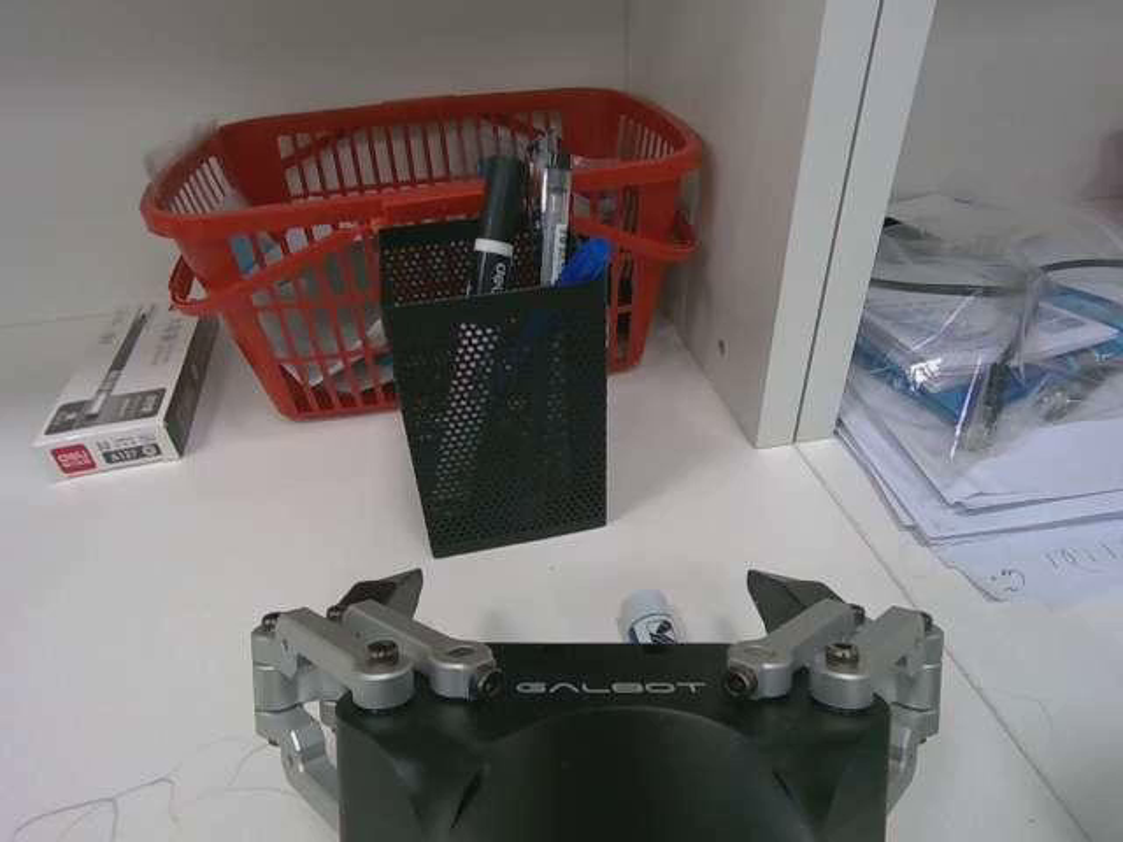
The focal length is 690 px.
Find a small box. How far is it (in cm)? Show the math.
Pixel: (127, 392)
Edges: (74, 376), (193, 418)
Apparent span = sqrt((193 - 74)^2 + (418 - 376)^2) = 126 px
Real span ≈ 6.8 cm
Distance from the camera = focal length * real span / apparent span = 690 * 6.8 / 126 = 37.2 cm
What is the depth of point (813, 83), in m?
0.227
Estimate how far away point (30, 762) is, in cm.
21.3
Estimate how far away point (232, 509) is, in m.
0.302
